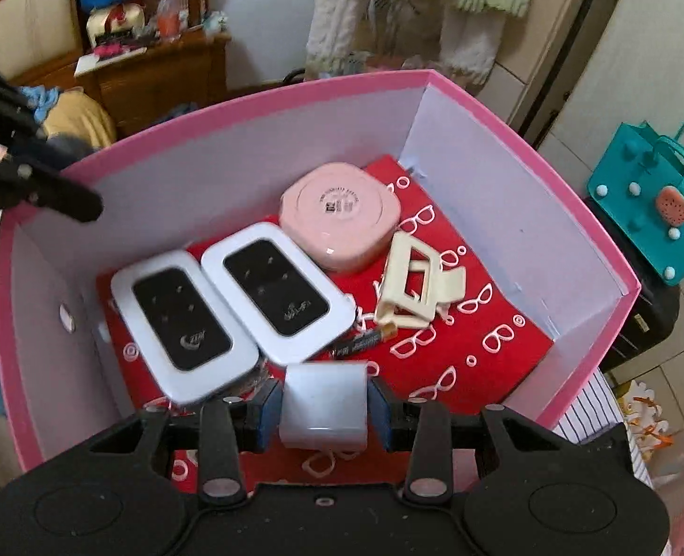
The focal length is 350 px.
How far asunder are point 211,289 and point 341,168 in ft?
0.413

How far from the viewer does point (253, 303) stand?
0.201m

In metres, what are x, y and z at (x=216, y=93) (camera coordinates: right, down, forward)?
(-0.391, -0.604, 0.970)

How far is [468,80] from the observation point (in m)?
0.974

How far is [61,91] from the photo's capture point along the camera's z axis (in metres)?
0.715

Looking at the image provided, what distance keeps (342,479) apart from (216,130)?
0.641ft

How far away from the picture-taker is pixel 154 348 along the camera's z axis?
16.7cm

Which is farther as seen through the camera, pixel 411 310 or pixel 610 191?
pixel 610 191

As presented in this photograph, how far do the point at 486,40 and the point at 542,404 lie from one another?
1133 mm

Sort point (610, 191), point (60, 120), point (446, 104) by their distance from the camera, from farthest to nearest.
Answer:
point (60, 120) > point (610, 191) > point (446, 104)

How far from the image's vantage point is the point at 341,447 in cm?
13.1

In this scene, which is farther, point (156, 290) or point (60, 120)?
point (60, 120)

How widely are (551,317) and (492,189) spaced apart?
10.1 cm

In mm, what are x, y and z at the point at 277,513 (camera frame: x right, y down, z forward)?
(-10, 39, 48)

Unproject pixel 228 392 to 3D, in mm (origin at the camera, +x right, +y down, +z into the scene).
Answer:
(-61, 61, 174)

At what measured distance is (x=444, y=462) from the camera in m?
0.062

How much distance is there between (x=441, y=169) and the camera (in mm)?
264

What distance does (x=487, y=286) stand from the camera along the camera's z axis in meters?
0.244

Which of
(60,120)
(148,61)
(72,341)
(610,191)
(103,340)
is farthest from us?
(148,61)

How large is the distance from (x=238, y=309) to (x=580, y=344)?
0.198m

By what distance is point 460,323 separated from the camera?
0.223m

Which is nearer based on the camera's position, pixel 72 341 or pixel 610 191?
pixel 72 341

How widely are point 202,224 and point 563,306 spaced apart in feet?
0.838
